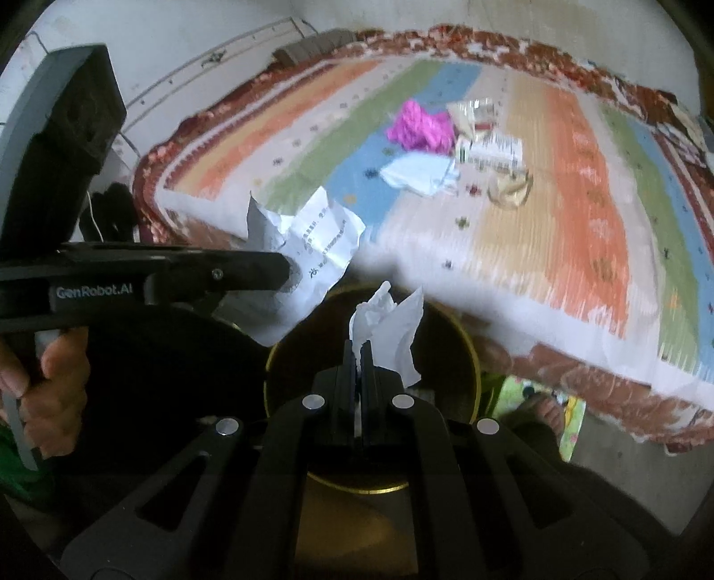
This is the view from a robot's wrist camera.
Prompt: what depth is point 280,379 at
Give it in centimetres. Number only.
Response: 32.2

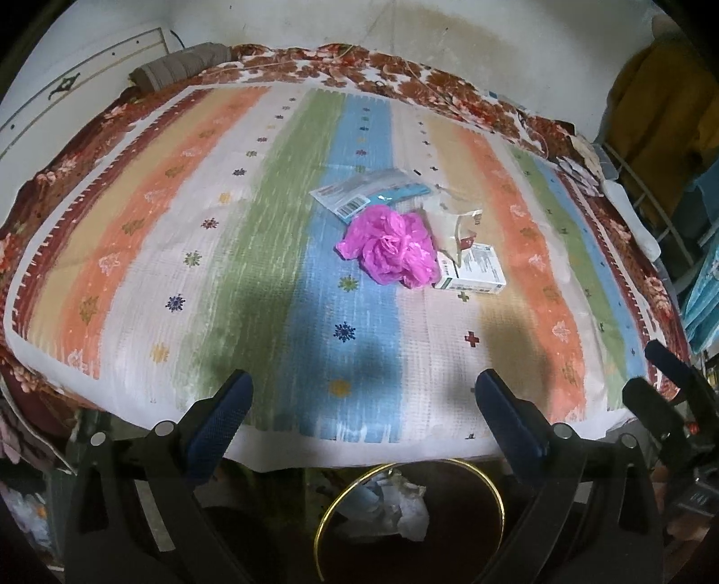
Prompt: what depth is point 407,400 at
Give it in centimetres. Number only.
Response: 25.3

